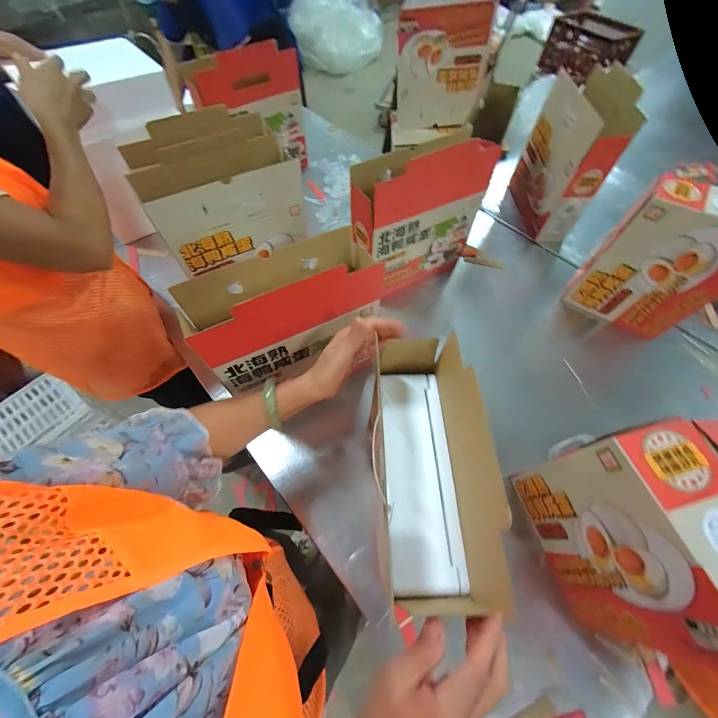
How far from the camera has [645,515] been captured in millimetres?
316

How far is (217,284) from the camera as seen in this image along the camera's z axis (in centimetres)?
43.4

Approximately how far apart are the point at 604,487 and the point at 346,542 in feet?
1.254

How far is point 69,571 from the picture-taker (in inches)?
6.95

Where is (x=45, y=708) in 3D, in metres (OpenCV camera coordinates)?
(-0.137, 0.153, 0.135)

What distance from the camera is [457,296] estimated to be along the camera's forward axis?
0.775 meters

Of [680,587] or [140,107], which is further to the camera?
[140,107]

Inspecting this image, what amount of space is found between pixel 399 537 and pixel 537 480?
0.271 meters

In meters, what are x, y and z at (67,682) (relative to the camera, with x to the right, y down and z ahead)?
(-0.135, 0.150, 0.144)

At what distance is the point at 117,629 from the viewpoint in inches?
6.93

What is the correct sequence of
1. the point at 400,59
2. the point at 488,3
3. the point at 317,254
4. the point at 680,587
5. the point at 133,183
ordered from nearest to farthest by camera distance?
the point at 680,587, the point at 317,254, the point at 133,183, the point at 488,3, the point at 400,59

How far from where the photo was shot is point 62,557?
0.179m

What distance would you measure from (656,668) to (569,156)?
96.5 cm

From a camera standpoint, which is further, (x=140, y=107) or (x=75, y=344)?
(x=140, y=107)

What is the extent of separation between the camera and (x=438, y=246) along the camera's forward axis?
724 millimetres

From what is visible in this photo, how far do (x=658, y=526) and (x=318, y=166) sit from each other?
1163 mm

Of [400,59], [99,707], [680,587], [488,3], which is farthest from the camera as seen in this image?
[400,59]

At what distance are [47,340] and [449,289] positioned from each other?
0.827m

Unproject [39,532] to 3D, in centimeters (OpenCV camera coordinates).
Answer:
(-19.1, 10.4, 18.5)

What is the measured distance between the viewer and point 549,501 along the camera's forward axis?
0.464 meters

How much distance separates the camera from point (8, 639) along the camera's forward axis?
0.470ft

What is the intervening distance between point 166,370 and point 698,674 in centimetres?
103.2

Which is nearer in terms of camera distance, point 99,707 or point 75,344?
point 99,707
